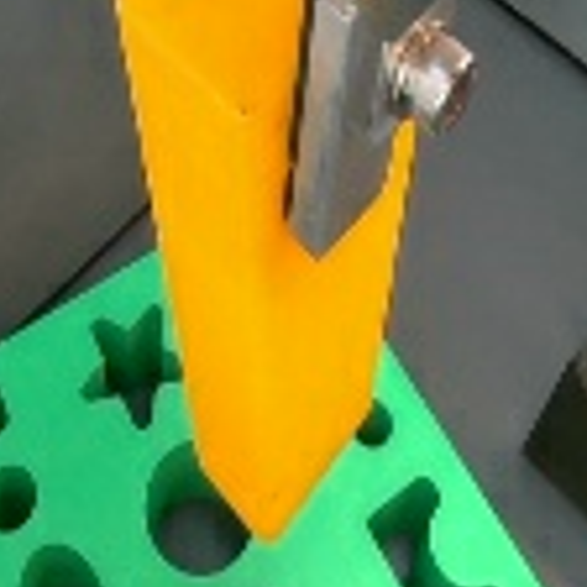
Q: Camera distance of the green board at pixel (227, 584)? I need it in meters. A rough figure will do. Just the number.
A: 0.37
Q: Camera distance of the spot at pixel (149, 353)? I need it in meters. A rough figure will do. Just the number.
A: 0.45
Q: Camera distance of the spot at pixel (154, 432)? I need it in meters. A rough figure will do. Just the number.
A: 0.40
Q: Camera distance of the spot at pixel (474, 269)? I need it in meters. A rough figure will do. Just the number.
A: 0.53
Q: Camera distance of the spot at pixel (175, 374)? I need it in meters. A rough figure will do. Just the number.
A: 0.43
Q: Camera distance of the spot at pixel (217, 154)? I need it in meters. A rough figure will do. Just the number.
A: 0.13
